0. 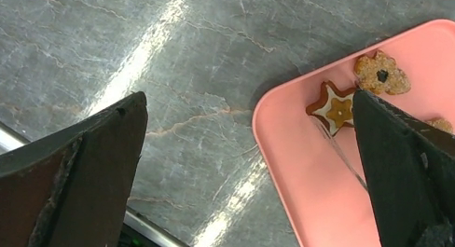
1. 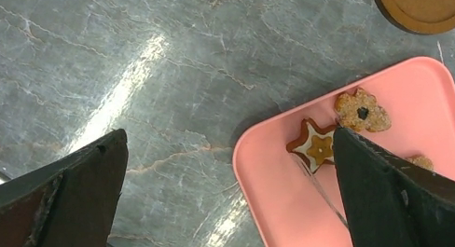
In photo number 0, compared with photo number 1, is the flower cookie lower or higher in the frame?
higher
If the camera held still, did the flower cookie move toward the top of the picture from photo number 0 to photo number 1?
no
